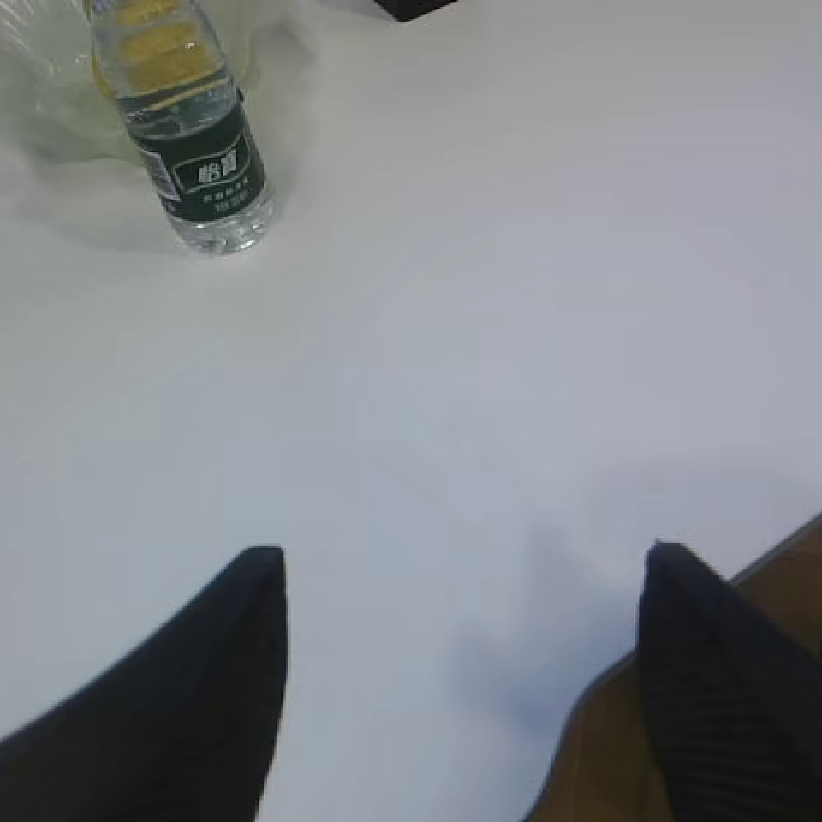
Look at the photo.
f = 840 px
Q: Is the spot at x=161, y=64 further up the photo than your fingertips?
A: yes
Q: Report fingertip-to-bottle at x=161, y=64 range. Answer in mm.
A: 350
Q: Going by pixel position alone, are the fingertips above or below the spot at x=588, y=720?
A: above
